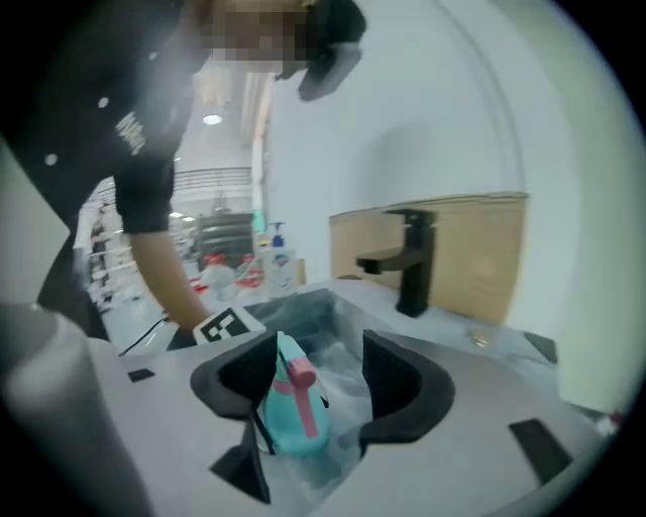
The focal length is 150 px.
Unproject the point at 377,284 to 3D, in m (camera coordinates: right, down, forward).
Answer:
(0.146, 0.075, 0.389)

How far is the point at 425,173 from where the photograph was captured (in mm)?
273

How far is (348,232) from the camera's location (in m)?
0.526

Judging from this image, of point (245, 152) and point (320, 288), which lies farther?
point (245, 152)

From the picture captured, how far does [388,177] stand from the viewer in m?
0.366

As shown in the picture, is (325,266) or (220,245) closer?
(325,266)

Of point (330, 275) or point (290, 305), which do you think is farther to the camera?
point (330, 275)

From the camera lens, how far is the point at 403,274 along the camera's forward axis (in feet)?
0.756

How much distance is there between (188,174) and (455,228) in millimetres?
6113

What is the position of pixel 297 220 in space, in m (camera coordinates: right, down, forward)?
(-0.181, -0.258, 1.083)

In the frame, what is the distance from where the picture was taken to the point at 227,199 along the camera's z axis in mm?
4201

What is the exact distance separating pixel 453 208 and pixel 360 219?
0.897 ft

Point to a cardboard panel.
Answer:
(474, 242)

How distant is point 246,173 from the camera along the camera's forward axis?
14.304ft

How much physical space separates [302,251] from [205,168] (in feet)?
16.364

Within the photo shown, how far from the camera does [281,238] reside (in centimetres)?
32.8

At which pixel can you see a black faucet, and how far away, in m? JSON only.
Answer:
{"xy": [414, 257], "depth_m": 0.176}

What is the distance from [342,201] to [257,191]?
4599mm

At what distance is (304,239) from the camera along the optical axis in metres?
0.982
